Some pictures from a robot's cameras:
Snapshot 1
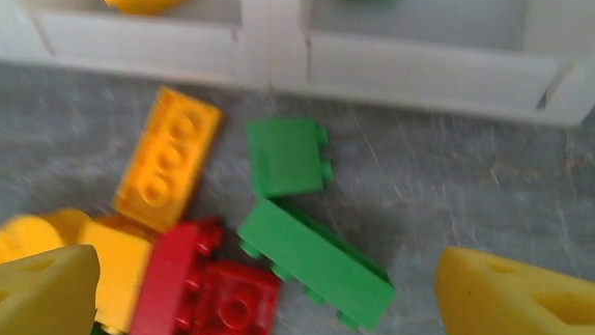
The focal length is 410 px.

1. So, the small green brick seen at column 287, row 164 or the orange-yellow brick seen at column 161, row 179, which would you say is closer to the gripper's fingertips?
the small green brick
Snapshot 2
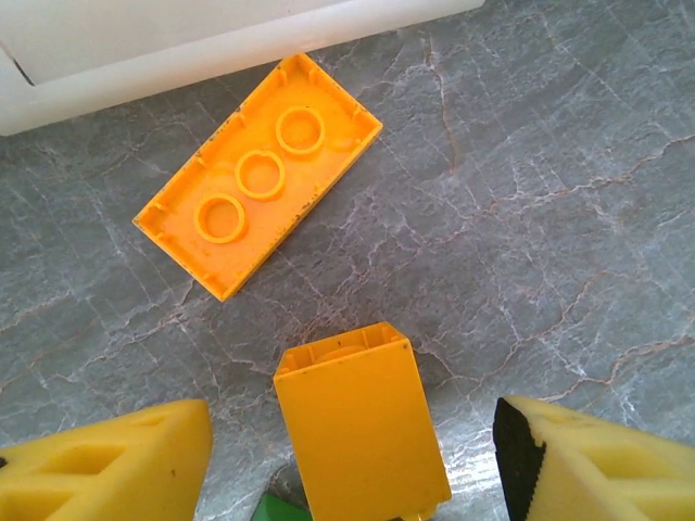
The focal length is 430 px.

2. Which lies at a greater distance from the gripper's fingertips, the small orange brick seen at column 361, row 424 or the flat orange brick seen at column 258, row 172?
the flat orange brick
